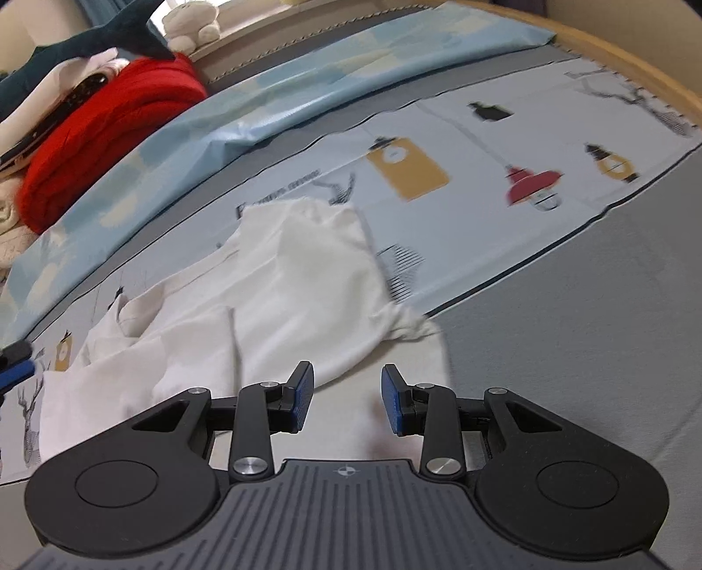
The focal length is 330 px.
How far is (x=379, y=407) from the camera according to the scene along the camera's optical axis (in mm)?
238

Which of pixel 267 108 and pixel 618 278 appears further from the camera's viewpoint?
pixel 267 108

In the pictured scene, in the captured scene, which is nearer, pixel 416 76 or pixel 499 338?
pixel 499 338

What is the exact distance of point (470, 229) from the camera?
300mm

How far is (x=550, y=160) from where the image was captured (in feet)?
1.036

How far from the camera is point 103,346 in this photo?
33.9 cm

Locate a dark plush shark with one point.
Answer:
(88, 40)

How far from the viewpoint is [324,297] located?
27.6 cm

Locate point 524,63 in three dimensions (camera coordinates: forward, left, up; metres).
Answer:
(0.457, -0.346, 0.454)

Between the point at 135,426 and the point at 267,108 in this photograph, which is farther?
the point at 267,108

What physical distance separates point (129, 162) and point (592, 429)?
866mm

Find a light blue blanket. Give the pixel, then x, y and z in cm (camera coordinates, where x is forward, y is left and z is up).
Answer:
[272, 101], at (56.9, 15.7, 39.1)

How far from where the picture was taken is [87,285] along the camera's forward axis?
49.0cm

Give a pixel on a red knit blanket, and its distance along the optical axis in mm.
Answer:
(109,131), 503 mm

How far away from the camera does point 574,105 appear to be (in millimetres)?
358

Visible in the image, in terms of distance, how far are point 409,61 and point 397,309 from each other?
1.795ft

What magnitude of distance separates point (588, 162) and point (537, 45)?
1.493ft

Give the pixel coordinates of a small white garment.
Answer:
(281, 297)

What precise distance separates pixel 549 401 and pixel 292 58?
104.2 centimetres

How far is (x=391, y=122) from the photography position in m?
0.436

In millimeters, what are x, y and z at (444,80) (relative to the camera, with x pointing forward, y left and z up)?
(476, -168, 380)

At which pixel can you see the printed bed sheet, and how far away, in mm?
[482,211], 307 mm
